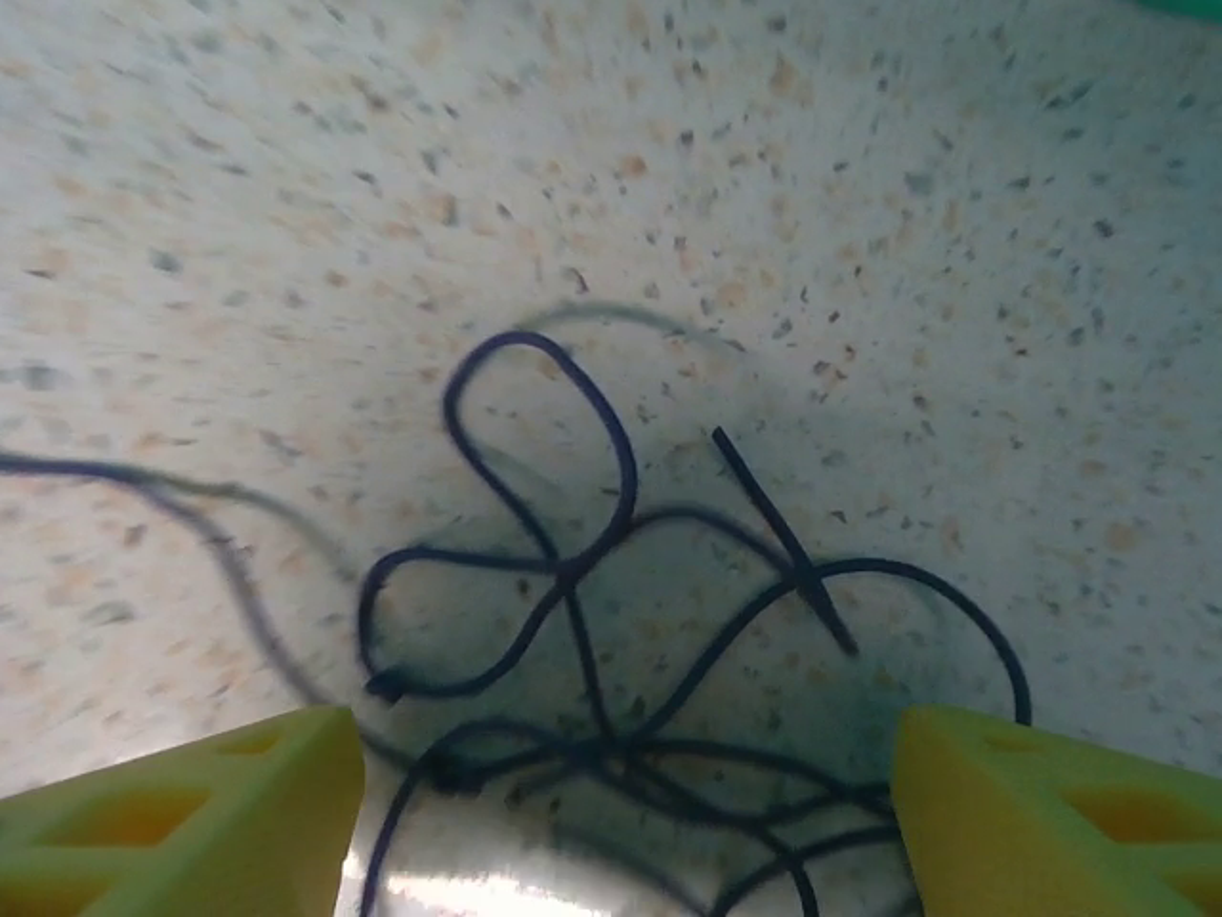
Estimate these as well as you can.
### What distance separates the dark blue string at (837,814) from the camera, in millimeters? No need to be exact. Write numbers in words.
One hundred seven millimetres.

